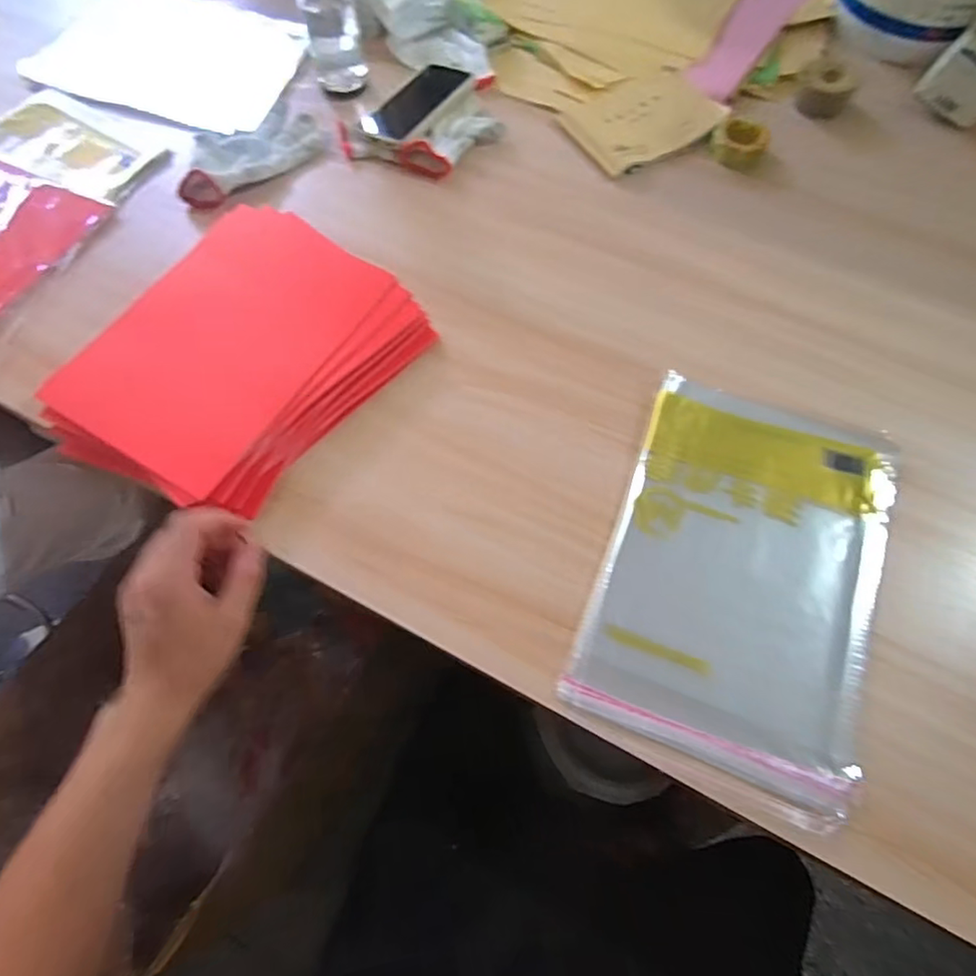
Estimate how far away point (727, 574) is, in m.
0.505
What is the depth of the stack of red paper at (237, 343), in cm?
57.2
